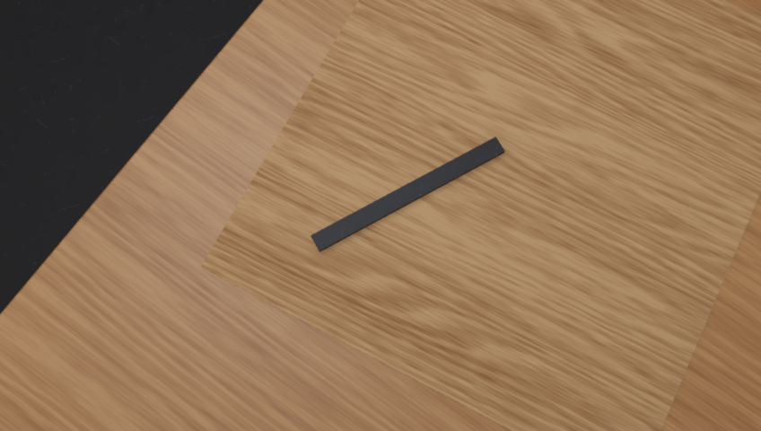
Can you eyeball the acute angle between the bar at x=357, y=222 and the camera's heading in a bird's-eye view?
58°.
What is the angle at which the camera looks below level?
74°.
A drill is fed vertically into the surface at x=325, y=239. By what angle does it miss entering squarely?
0°.
